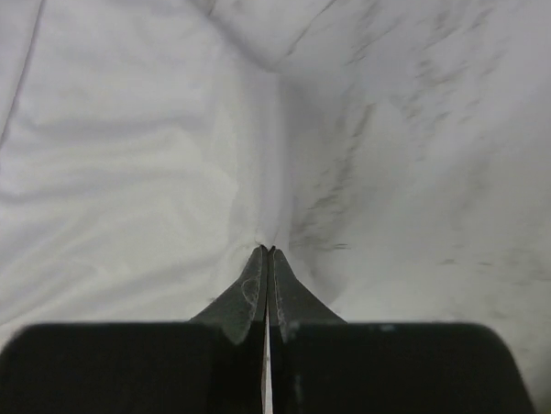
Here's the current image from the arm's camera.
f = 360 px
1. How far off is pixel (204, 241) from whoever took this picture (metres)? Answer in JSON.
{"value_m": 0.300}
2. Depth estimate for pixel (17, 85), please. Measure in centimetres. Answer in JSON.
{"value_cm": 29.5}
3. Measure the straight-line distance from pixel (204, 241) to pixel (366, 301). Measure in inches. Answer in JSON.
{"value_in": 5.6}
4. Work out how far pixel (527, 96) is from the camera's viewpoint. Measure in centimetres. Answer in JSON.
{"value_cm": 24.7}
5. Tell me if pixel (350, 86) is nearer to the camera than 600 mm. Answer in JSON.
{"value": true}
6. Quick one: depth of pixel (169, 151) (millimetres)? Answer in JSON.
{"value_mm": 288}
